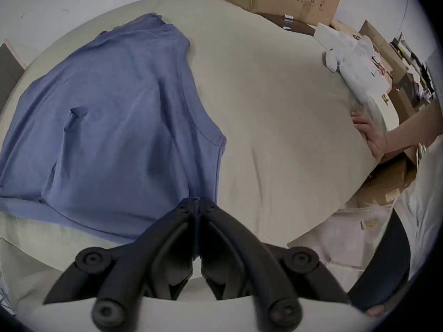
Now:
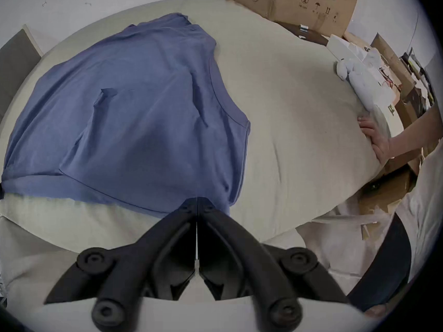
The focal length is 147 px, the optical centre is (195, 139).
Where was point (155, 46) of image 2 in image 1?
[126, 53]
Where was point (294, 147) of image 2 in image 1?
[278, 159]
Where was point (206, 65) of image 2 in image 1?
[177, 71]
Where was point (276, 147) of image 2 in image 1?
[257, 161]
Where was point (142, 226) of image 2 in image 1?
hidden
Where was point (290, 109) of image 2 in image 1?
[273, 113]
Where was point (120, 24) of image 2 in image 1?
[96, 30]
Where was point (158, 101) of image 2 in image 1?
[126, 119]
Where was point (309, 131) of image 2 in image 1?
[296, 136]
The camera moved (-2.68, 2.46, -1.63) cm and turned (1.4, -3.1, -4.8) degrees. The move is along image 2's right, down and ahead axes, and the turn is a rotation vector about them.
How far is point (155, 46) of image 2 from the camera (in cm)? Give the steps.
Same point in image 1: (126, 53)
Lens distortion: too large to triangulate
Estimated depth ≈ 28.9 cm
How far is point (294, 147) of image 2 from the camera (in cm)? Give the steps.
Same point in image 1: (278, 159)
Lens distortion: too large to triangulate
Estimated depth ≈ 16.6 cm
